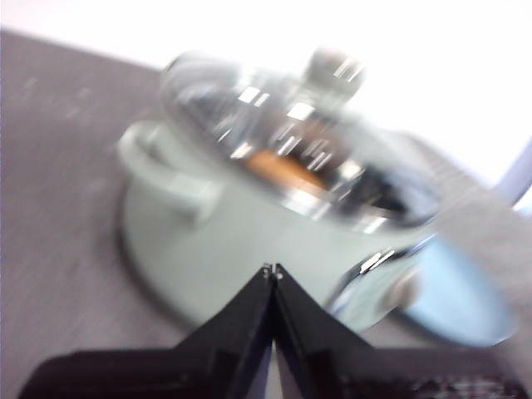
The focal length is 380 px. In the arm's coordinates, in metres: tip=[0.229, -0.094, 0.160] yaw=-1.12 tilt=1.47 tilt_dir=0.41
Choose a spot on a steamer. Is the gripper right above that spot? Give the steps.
Steamer: pixel (242, 233)
Spot straight below the gripper: below the image
Error right in the image ≈ -0.004 m
Error up in the image ≈ 0.086 m
Image right, in the arm's axes = (cos(yaw), sin(yaw)) = (cos(-1.12), sin(-1.12)) = (0.436, -0.900)
Image up, in the arm's axes = (-sin(yaw), cos(yaw)) = (0.900, 0.436)
Move = error right · image right + error up · image up = -0.004 · (0.436, -0.900) + 0.086 · (0.900, 0.436) = (0.076, 0.041) m
Goal = tip + move = (0.229, -0.094) + (0.076, 0.041) = (0.305, -0.053) m
Length of the move = √(0.076² + 0.041²) = 0.086 m
Lined up (within 0.02 m)? 0.086 ≥ 0.02, so no
